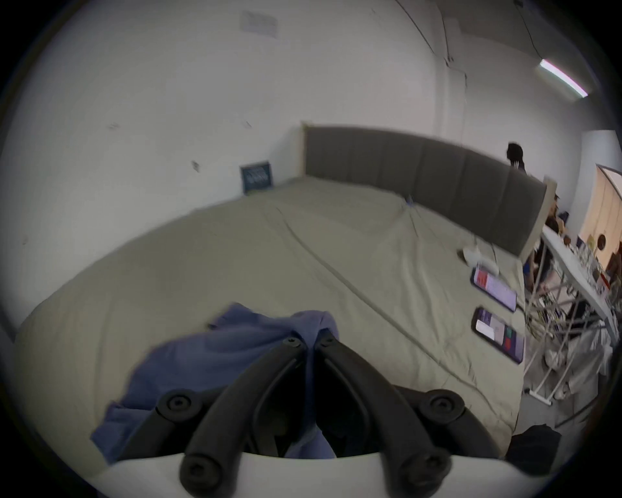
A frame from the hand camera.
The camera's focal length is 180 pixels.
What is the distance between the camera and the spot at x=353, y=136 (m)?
0.688 metres or so.
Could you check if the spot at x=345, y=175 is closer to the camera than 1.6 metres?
yes
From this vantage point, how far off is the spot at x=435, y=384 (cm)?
About 17.9 centimetres from the camera.
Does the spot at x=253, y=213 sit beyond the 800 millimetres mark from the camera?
no
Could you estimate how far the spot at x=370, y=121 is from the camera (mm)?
The camera is 1367 millimetres from the spot at x=370, y=121.
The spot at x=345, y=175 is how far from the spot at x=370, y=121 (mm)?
My estimate is 1071 millimetres.
